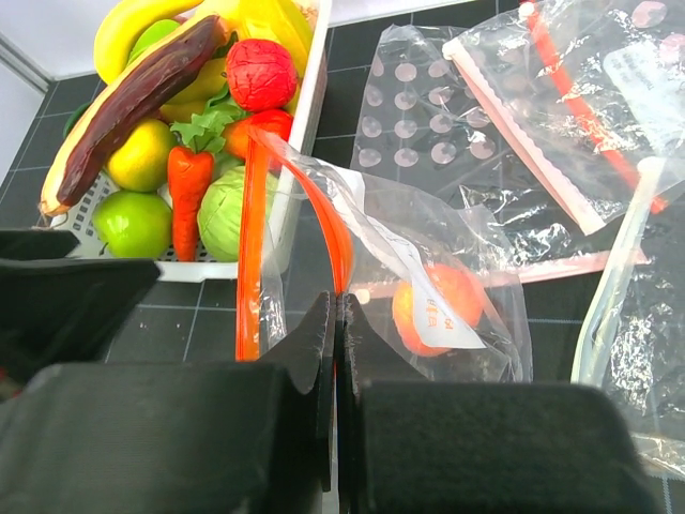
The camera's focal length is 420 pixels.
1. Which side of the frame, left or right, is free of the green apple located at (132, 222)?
right
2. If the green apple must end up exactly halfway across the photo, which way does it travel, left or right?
right
